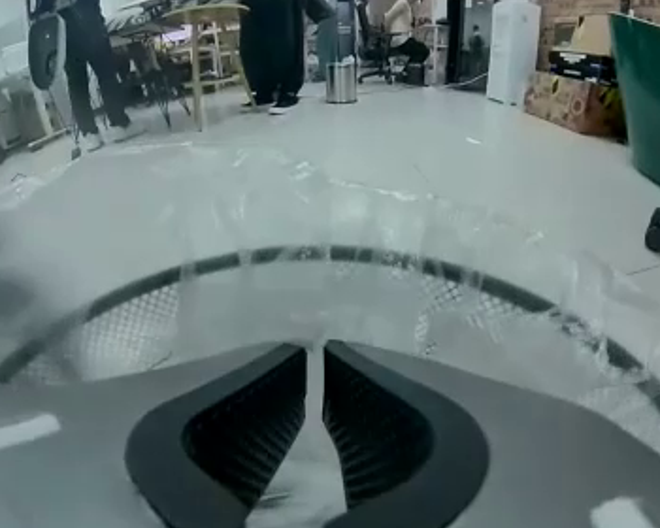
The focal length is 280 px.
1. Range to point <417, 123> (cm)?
Looks like 134.7 cm.
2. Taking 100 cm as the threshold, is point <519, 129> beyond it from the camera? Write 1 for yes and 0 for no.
1
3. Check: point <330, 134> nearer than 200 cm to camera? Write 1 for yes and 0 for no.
1
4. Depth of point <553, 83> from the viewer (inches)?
Maybe 51.5 in.
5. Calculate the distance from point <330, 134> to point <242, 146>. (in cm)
approx 41.3 cm
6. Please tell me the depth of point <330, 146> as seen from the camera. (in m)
About 1.094 m from the camera.
